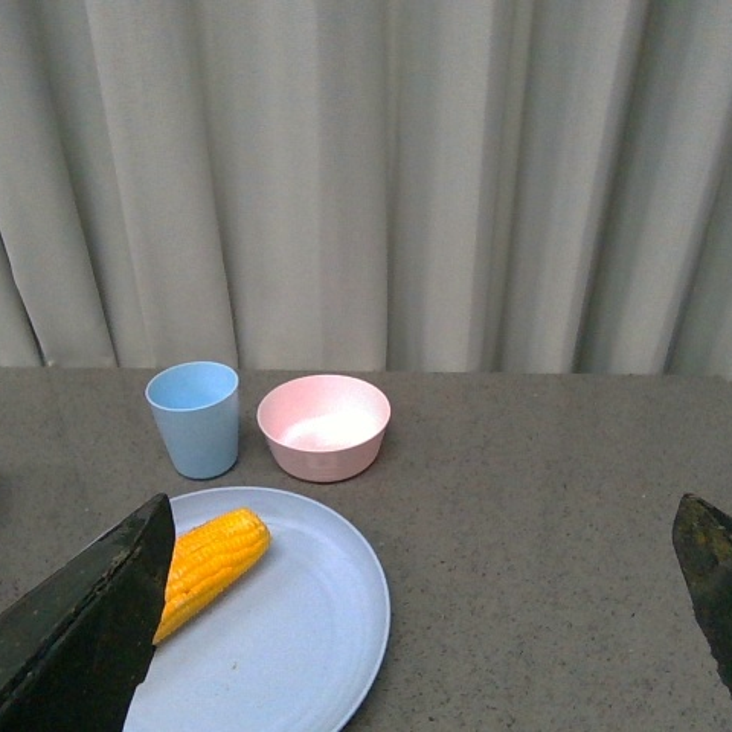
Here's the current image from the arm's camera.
Question: whats the distance gripper tips -> the corn located at (209, 568)
Answer: 33.3 cm

